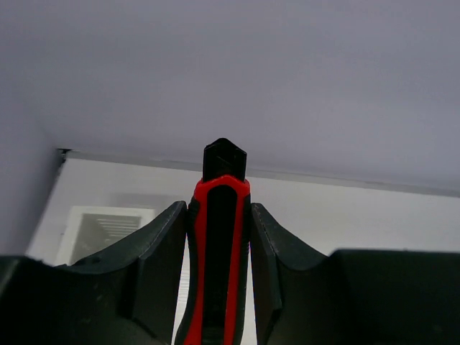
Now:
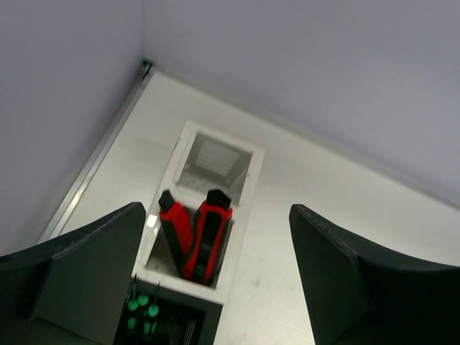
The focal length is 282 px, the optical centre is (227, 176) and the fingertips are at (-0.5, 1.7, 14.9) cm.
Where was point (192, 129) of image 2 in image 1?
[78, 213]
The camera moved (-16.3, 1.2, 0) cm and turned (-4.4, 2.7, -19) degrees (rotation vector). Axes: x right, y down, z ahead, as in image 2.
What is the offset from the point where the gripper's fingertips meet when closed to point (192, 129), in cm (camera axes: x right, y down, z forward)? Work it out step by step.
In image 1: (78, 213)
Lens distortion: small
Corrected for the turn = (78, 213) rotated by (4.4, -2.7, 19) degrees = (60, 138)
Shift in x = 60 - 192 = -132 px
Pixels from centre = 60 - 227 = -167 px
Depth = (focal length * move right - pixels from centre * move ahead) / shift = (282 * (-16.3) - (-167) * 0) / (-132) = (-4596.6 - 0) / (-132) = -4596.6 / (-132) = 34.8 cm
Right of the camera ≈ -4.2 cm
Down from the camera ≈ -5.9 cm
From the fingertips = (right, down, depth) - fingertips = (-4.2, -5.9, 34.8) - (-0.5, 1.7, 14.9) = (-3.7, -7.6, 19.9) cm
Would the fingertips close on that exact spot? no
